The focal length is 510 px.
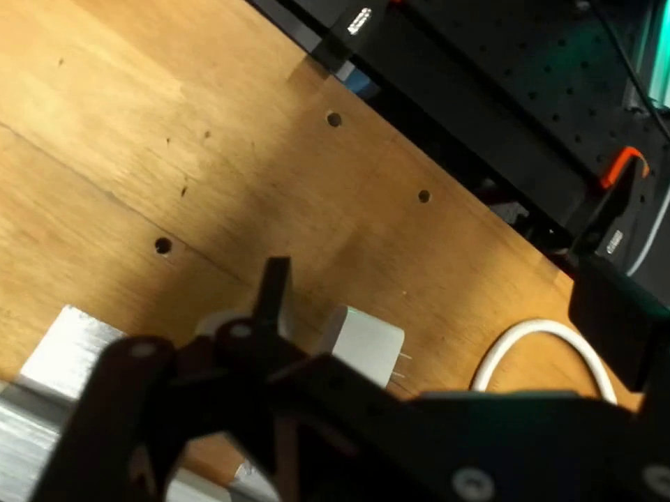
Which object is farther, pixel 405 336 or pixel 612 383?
pixel 612 383

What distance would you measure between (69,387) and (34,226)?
0.297 ft

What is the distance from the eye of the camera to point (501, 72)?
0.372 metres

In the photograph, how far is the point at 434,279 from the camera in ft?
1.195

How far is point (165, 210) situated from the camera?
30.7 centimetres

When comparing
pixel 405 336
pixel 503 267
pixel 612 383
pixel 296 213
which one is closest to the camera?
pixel 296 213

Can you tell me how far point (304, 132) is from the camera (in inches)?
13.24

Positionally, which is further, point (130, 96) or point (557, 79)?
point (557, 79)

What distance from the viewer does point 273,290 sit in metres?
0.131

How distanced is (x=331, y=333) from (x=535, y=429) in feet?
0.786

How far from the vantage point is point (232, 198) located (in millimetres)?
320

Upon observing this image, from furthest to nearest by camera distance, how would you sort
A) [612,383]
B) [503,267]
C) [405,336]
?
[612,383] > [503,267] > [405,336]

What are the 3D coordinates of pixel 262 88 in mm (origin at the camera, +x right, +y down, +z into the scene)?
(-46, -104, 328)

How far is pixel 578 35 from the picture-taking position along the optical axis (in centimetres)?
39.9

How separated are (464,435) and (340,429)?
1.9 cm

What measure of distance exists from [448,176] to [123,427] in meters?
0.322

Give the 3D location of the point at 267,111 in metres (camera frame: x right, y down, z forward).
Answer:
(-0.043, -0.089, 0.329)

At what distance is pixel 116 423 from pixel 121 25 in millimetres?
286

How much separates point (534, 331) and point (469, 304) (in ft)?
0.195

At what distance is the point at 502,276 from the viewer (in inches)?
15.10

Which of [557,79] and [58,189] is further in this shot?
[557,79]

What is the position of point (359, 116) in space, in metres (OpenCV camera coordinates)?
(0.016, -0.092, 0.349)

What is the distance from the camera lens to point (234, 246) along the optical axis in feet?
1.047
